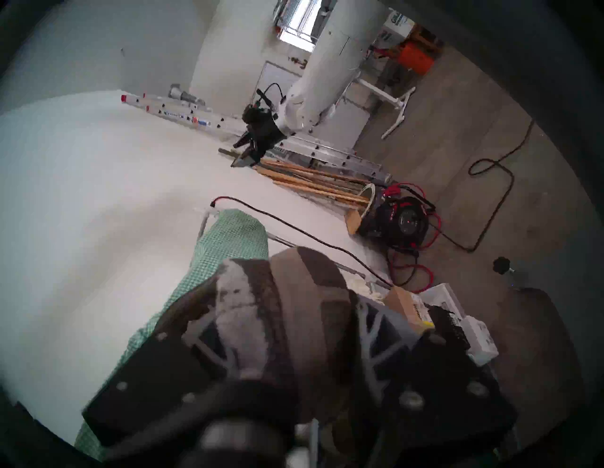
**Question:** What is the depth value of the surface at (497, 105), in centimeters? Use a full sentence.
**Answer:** From the viewpoint of this photo, the surface at (497, 105) is 107.2 centimeters away.

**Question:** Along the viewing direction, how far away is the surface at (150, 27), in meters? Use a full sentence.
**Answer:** The surface at (150, 27) appears at a camera distance of 2.024 meters.

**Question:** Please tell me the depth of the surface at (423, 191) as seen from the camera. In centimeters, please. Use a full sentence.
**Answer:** The z-distance from the camera to the surface at (423, 191) is 152.7 centimeters.

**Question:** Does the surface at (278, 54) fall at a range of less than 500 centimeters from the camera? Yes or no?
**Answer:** Yes.

